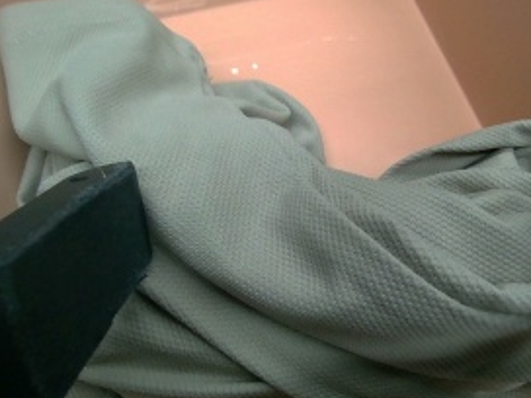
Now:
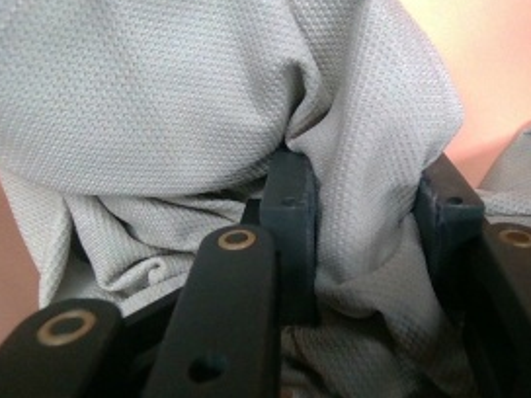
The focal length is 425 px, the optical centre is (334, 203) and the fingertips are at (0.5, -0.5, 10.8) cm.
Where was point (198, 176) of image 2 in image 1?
[230, 188]
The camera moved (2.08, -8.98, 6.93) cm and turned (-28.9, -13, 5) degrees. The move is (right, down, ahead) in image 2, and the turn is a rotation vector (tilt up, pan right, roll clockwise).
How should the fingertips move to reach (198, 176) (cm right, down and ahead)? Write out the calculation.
Match in image 1: (230, 188)
Lens distortion: small
Without the rotation = (230, 188) rotated by (28.9, 13, -5) degrees = (311, -41)
Parallax in y = -41 − 176 = -217 px
Pixels from centre = -41 − 203 = -244 px
Depth = (focal length × move down − pixels from centre × move ahead) / parallax = (425 × (-8.98) − (-244) × 6.93) / (-217) = (-3816.5 − (-1690.92)) / (-217) = -2125.58 / (-217) = 9.8 cm
Right of the camera = (x − centre x) × depth / focal length = (198 − 334) × 9.8 / 425 = -3.1 cm
Down from the camera = (y − centre y) × depth / focal length = (176 − 203) × 9.8 / 425 = -0.6 cm
From the fingertips = (right, down, depth) − fingertips = (-3.1, -0.6, 9.8) − (0.5, -0.5, 10.8) = (-3.6, -0.1, -1.0) cm
Would closing now pinch that exact spot? maybe
